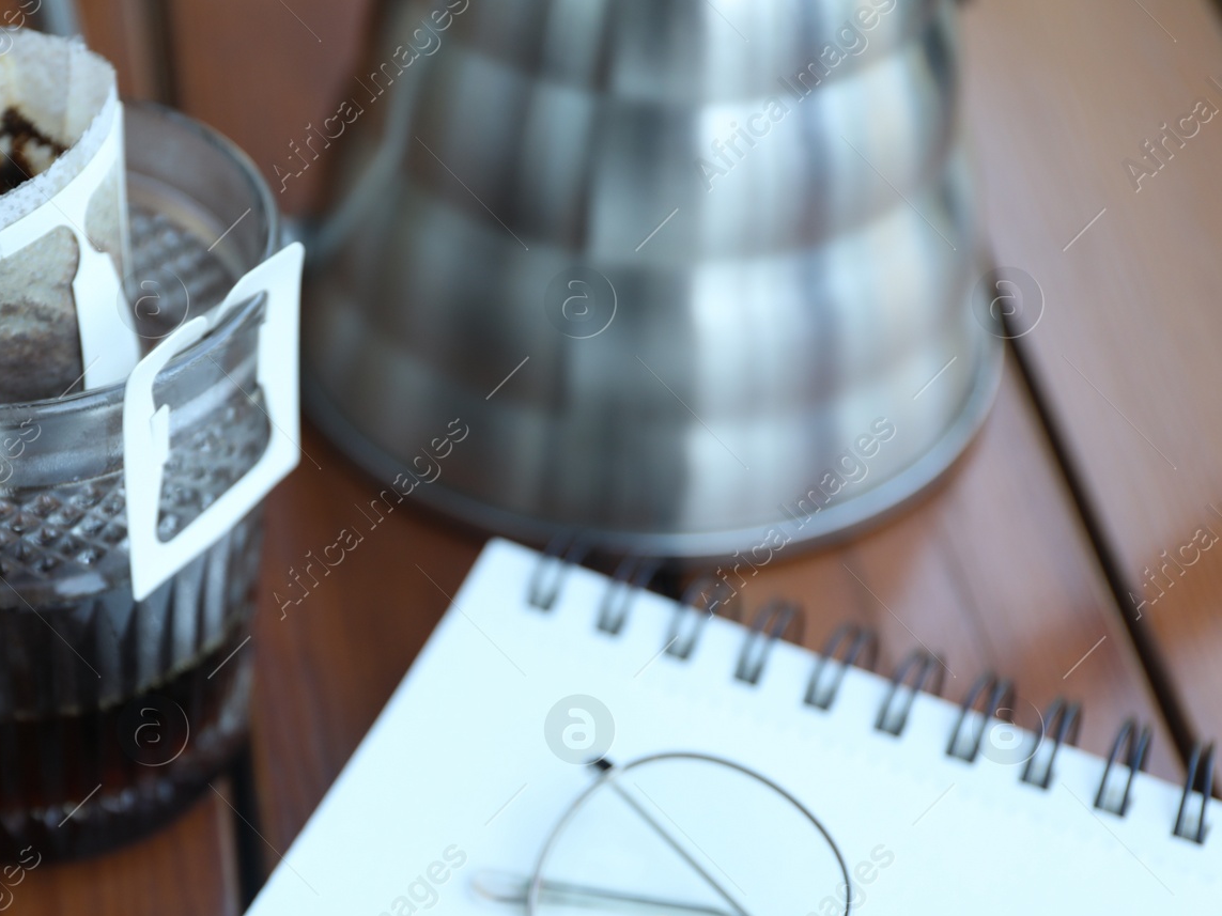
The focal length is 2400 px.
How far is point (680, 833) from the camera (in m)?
0.36
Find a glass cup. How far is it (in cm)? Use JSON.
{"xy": [16, 545], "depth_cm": 33.3}
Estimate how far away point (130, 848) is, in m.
0.38
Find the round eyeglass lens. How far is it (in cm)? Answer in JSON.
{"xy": [682, 898], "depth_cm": 35.7}
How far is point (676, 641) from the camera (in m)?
0.39
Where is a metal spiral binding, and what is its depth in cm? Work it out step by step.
Position in the image: (902, 681)
Endpoints: (538, 562), (1210, 793)
Span in the image = √((1210 - 538)² + (793 - 562)²) = 711 px
True span ≈ 11.5 cm
Distance = focal length · true span / span in the image = 2400 · 11.5 / 711 = 38.8 cm
